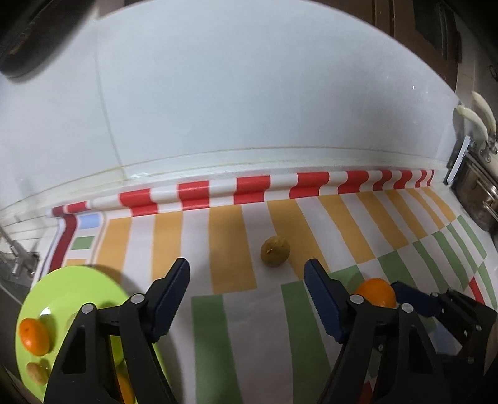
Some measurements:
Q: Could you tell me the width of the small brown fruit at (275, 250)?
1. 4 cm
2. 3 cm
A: 2
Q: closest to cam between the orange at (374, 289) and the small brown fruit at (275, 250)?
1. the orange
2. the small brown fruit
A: 1
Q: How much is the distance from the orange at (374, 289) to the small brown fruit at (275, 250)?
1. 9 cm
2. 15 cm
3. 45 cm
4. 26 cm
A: 1
